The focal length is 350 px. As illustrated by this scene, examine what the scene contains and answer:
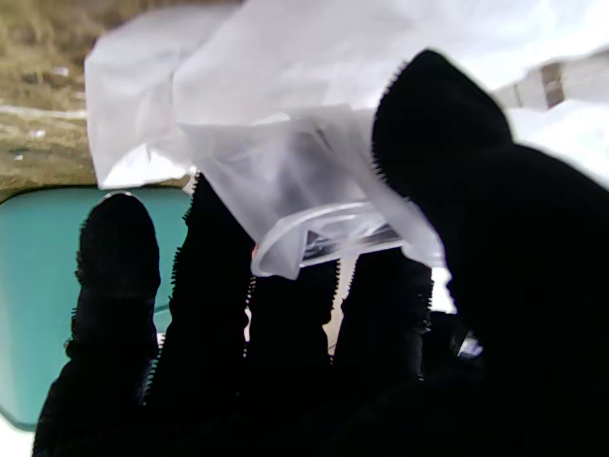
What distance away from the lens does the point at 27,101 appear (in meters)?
0.104

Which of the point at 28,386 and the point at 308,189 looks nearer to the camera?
the point at 308,189

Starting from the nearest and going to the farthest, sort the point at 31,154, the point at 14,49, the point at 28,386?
the point at 14,49 < the point at 31,154 < the point at 28,386

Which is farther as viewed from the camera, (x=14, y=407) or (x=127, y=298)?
(x=14, y=407)

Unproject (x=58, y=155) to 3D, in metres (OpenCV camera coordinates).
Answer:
(-0.120, -0.036, 0.158)

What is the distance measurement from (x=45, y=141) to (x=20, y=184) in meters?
0.085

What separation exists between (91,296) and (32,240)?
0.503ft

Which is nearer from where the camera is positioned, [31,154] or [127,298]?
[127,298]

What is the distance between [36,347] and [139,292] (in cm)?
15.7

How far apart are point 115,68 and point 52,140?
7.4cm

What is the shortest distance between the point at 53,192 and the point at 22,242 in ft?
0.121

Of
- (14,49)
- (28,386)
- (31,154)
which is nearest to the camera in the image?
(14,49)

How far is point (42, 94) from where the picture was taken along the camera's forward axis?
4.02 inches

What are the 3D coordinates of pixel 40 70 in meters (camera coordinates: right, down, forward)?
(-0.074, -0.045, 0.090)

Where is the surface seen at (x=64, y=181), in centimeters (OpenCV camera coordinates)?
(-15.2, -3.0, 20.4)

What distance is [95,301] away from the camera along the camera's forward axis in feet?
0.304

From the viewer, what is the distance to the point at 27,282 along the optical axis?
0.646 feet

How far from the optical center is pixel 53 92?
0.102 metres

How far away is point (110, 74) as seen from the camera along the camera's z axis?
93 mm

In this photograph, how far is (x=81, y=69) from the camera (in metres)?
0.094

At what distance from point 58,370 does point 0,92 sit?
6.63 inches

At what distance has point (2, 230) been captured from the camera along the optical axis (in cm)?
20.5

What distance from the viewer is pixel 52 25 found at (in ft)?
0.246
